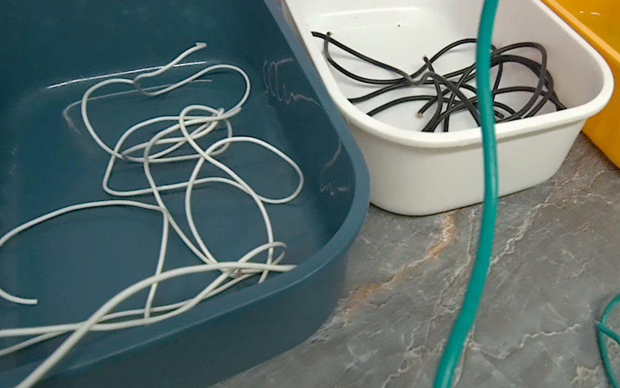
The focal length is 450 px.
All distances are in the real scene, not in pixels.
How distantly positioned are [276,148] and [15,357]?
0.148m

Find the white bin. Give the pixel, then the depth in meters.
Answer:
[439, 177], 0.217 meters

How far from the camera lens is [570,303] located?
0.205 meters

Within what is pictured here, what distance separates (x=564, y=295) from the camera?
0.684ft

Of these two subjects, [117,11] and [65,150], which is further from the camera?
[117,11]

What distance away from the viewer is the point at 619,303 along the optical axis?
0.202 m

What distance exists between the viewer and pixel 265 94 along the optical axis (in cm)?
31.2

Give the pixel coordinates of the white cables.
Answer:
[189,198]

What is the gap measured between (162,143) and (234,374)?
129 millimetres

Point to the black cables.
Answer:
(460, 86)

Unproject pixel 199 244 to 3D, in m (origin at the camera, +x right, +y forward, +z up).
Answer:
(-0.049, 0.236, -0.023)

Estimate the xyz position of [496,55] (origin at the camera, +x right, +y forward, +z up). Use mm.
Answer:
(137, 311, 96)

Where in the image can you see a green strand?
(488, 156)

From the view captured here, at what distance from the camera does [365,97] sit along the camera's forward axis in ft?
1.038

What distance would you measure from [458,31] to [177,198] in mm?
256

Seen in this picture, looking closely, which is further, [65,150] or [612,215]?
[65,150]

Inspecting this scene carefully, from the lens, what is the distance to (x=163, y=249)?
238mm

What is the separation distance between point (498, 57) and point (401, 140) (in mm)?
163

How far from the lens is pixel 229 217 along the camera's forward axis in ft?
0.830

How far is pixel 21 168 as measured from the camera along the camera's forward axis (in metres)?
0.285

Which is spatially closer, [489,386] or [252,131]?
[489,386]
